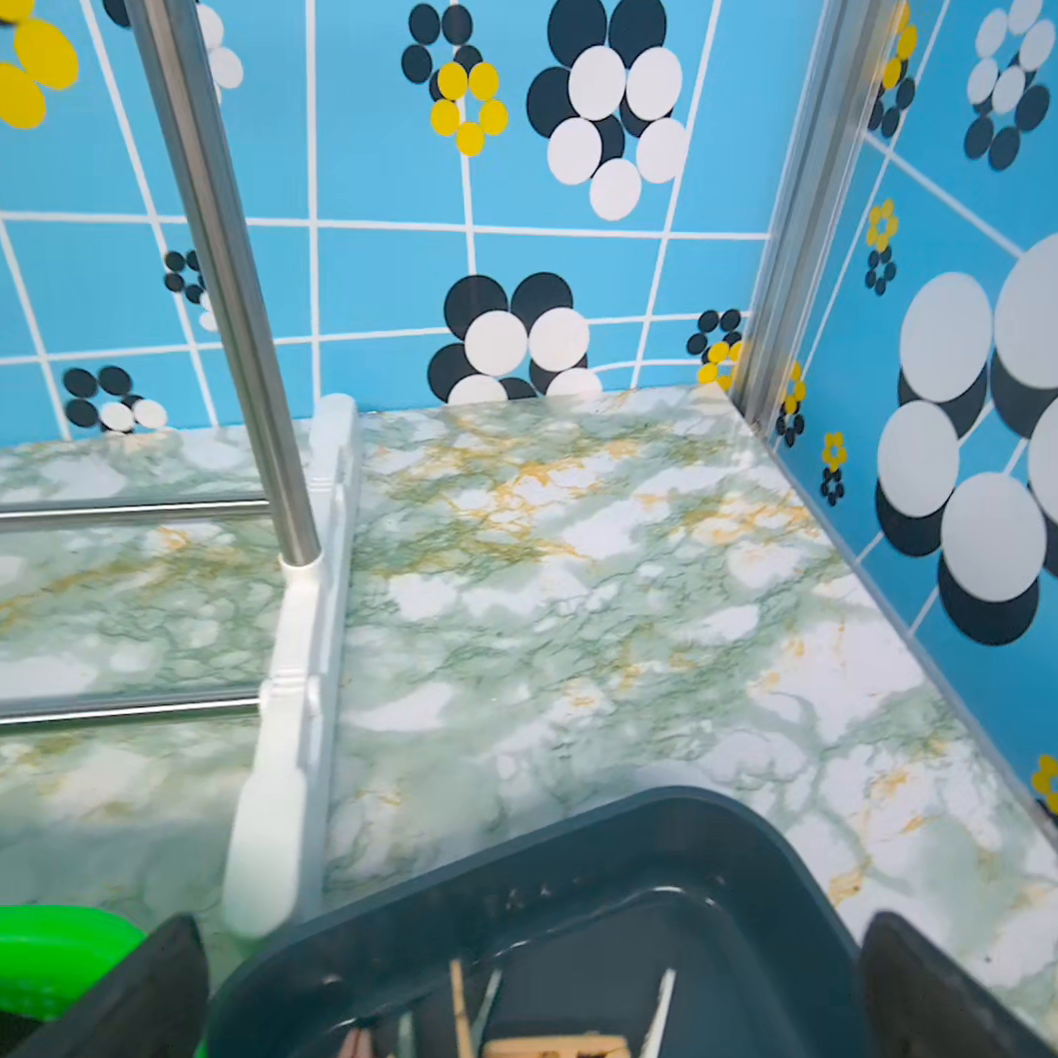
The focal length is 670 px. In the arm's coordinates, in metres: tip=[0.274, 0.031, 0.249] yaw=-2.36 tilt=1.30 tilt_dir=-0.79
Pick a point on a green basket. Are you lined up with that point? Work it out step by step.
Green basket: pixel (20, 960)
Going straight down, the gripper lands: below the picture
Error right in the picture ≈ -0.164 m
Error up in the picture ≈ 0.045 m
Picture right, in the arm's axes = (cos(yaw), sin(yaw)) = (cos(-2.36), sin(-2.36)) = (-0.710, -0.704)
Picture up, in the arm's axes = (-sin(yaw), cos(yaw)) = (0.704, -0.710)
Move = error right · picture right + error up · picture up = -0.164 · (-0.710, -0.704) + 0.045 · (0.704, -0.710) = (0.148, 0.084) m
New position = tip + move = (0.274, 0.031) + (0.148, 0.084) = (0.422, 0.115) m
Distance to move = √(0.148² + 0.084²) = 0.170 m
Lined up (within 0.02 m)? 0.170 ≥ 0.02, so no
